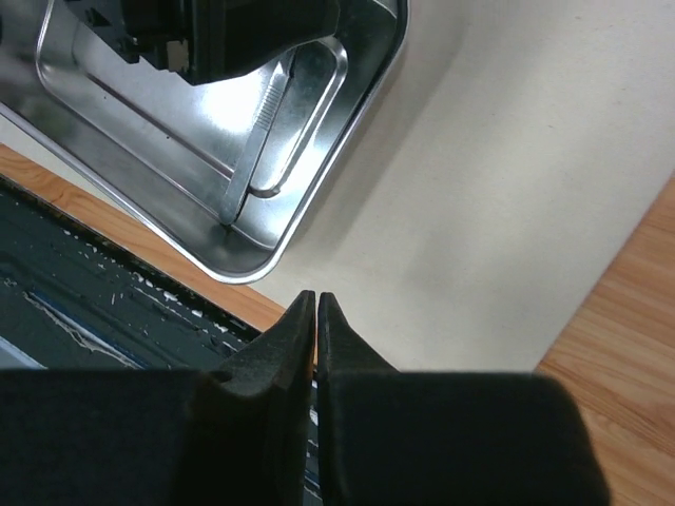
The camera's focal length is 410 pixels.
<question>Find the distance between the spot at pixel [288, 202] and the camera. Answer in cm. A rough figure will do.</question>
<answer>23 centimeters</answer>
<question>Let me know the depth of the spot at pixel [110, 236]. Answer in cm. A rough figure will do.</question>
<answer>28 centimeters</answer>
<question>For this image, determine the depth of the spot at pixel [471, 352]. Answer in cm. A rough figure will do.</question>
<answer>21 centimeters</answer>
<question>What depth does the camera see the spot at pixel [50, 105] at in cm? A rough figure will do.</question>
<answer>26 centimeters</answer>
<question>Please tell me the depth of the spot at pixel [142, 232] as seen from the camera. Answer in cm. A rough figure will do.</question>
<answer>27 centimeters</answer>
